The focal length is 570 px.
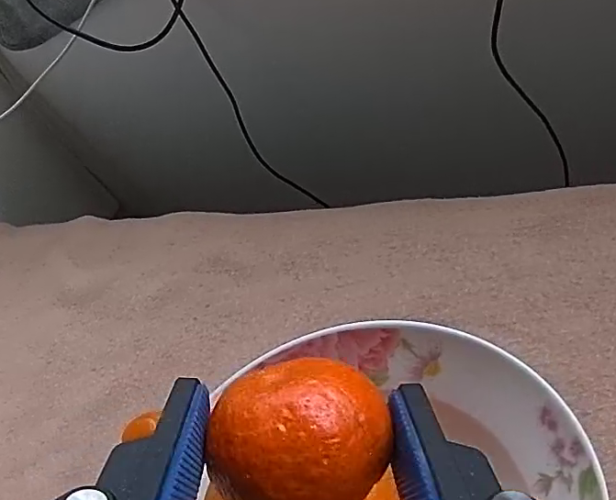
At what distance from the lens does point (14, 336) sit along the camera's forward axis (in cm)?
37.9

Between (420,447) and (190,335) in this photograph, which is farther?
(190,335)

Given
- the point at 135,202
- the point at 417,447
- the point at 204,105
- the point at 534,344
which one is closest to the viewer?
the point at 417,447

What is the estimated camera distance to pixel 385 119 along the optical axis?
419mm

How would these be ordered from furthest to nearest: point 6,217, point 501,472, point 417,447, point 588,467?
point 6,217
point 501,472
point 588,467
point 417,447

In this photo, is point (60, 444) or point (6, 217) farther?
point (6, 217)

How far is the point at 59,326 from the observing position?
360 mm

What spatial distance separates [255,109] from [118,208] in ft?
0.972

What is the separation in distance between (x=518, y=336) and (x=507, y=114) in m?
0.212

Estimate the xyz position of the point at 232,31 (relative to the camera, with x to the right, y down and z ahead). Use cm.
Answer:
(-5.5, -16.2, 39.5)

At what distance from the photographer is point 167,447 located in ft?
0.303

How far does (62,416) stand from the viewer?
1.003 feet

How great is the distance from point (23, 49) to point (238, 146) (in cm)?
23.5

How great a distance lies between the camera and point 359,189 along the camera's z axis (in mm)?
496

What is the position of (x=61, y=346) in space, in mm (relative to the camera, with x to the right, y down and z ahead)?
(-163, 64, 345)

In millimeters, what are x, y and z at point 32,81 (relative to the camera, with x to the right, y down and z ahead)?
(-285, -177, 521)

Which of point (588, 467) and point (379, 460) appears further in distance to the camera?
point (588, 467)

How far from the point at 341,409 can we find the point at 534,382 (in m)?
0.099

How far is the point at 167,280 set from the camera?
1.102ft

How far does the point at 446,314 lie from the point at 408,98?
0.206m

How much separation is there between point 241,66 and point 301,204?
0.162 metres

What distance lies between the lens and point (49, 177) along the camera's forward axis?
1.918 feet

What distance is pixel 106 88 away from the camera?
495 millimetres
